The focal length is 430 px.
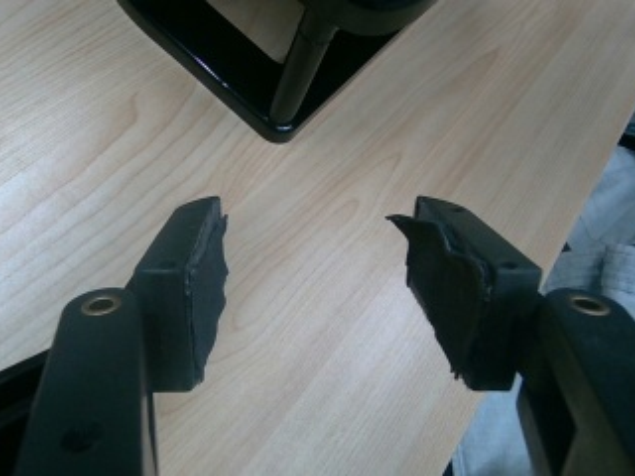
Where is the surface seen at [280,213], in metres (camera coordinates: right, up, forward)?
(-0.021, 0.014, 0.241)

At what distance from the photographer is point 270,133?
0.814ft

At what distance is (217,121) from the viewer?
246mm

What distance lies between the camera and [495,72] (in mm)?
339

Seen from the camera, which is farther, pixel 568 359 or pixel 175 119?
pixel 175 119

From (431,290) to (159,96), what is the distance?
203mm

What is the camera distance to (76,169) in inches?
8.29

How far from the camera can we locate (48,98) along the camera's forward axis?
0.712 feet

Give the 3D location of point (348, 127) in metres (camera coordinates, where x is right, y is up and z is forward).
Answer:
(0.019, 0.070, 0.276)

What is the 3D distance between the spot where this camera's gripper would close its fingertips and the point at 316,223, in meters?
0.135

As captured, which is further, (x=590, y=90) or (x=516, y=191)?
(x=590, y=90)

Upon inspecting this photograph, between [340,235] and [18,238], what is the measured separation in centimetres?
16.3

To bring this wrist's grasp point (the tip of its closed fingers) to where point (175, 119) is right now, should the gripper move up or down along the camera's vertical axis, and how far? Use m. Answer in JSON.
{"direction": "up", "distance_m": 0.069}

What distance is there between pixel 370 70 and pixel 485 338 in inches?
9.97

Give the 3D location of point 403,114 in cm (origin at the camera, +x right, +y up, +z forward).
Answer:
(5.8, 8.4, 29.5)

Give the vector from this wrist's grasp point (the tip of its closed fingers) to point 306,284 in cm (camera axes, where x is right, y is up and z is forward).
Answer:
(-0.8, -2.3, 12.1)

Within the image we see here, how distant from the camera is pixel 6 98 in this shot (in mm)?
210

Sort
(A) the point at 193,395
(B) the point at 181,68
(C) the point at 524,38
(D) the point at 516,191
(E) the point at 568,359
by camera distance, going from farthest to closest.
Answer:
(C) the point at 524,38, (D) the point at 516,191, (B) the point at 181,68, (A) the point at 193,395, (E) the point at 568,359

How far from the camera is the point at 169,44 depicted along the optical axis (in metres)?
0.244

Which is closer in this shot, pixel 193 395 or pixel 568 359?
pixel 568 359

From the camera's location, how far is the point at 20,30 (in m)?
0.223

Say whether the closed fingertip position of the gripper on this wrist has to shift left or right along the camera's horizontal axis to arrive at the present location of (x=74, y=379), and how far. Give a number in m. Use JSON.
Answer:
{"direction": "left", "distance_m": 0.036}

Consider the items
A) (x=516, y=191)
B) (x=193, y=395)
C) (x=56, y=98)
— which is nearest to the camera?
(x=193, y=395)

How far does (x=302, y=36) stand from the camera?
0.189 meters

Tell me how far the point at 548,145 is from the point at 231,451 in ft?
0.993

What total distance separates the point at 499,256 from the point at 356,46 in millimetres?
243

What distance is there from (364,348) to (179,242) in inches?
6.52
